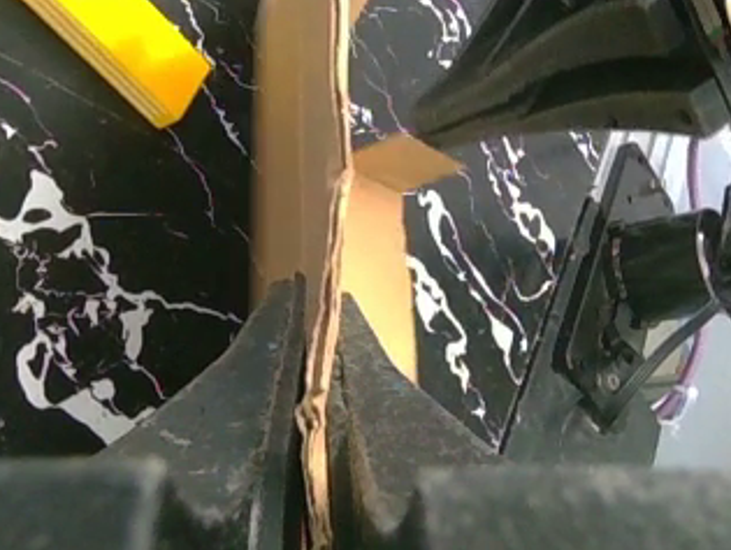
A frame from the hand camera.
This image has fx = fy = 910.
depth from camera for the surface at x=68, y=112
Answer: It's 11.7 in away.
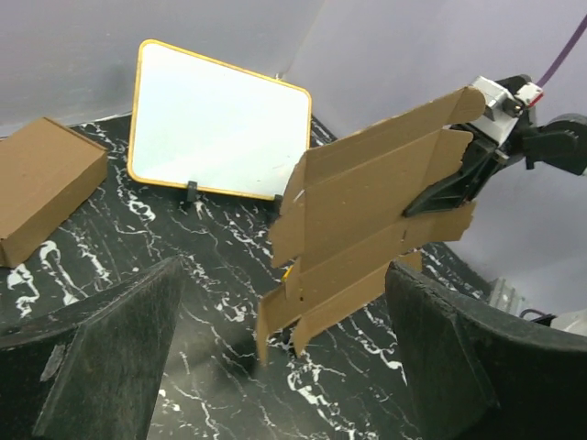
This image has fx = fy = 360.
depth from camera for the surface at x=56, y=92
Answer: It's 20.4 in away.
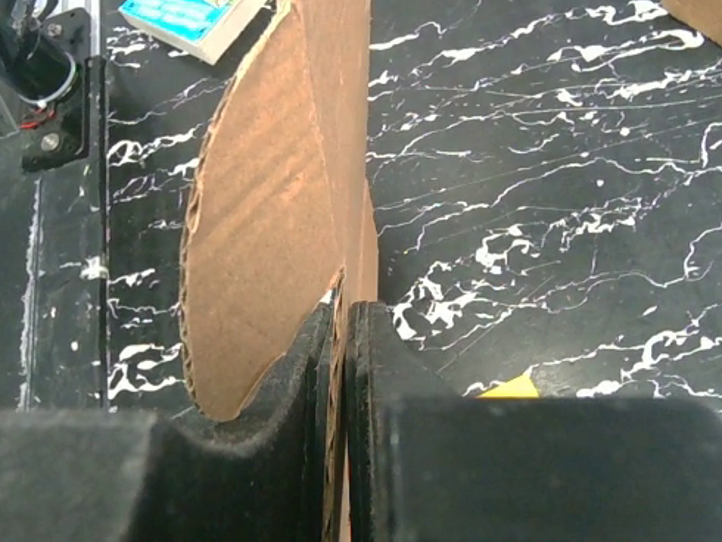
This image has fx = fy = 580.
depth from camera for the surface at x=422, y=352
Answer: It's 16.5 in away.
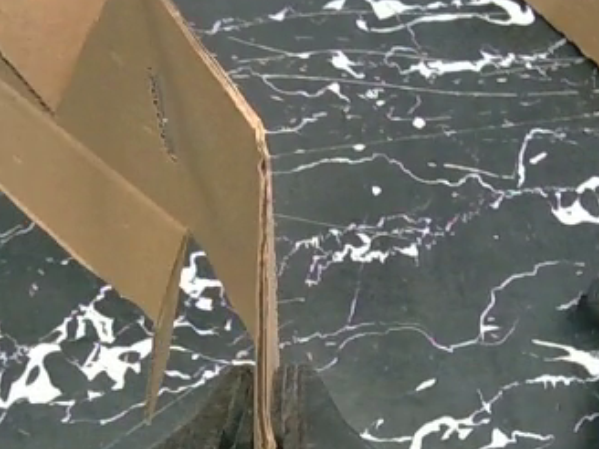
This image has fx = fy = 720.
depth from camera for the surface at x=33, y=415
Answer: It's 12.0 in away.
